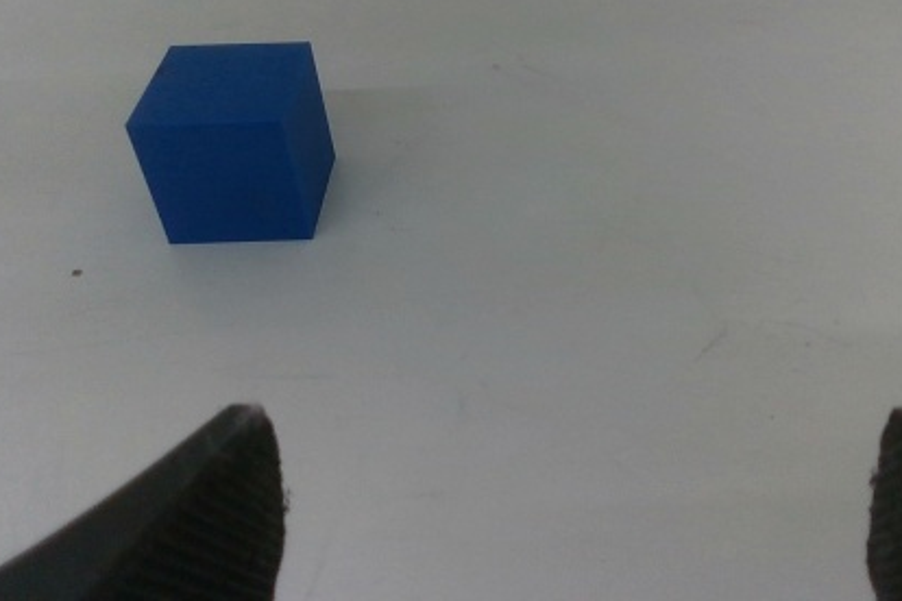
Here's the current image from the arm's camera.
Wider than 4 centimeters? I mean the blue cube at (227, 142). yes
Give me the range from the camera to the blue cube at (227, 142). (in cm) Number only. 32.1
